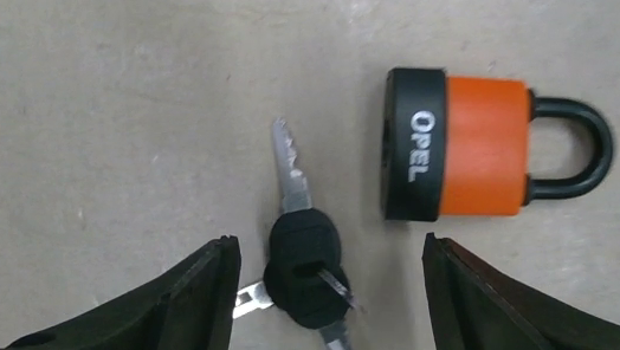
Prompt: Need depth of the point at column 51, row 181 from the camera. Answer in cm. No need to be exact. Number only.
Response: 18

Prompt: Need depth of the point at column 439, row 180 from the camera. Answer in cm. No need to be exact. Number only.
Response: 15

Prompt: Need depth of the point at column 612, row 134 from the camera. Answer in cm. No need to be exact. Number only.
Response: 15

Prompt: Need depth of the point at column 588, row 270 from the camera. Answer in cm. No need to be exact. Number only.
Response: 17

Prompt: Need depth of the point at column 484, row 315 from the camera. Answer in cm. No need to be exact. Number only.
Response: 9

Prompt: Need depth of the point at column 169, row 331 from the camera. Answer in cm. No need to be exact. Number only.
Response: 8

